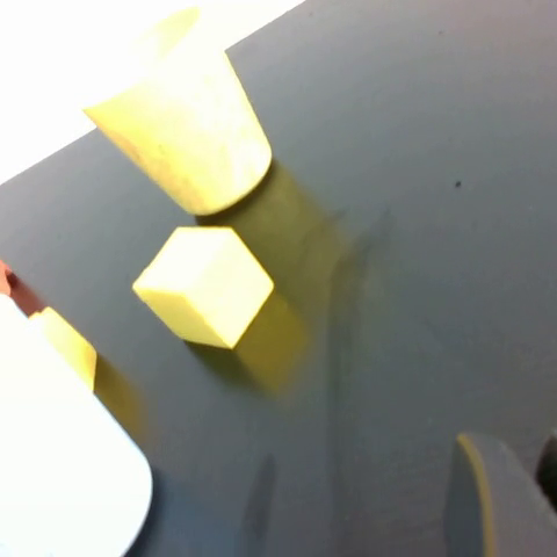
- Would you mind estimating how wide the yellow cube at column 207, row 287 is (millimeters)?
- The breadth of the yellow cube at column 207, row 287 is about 42 millimetres.
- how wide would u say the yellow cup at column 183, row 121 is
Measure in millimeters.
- The yellow cup at column 183, row 121 is approximately 58 millimetres in width.
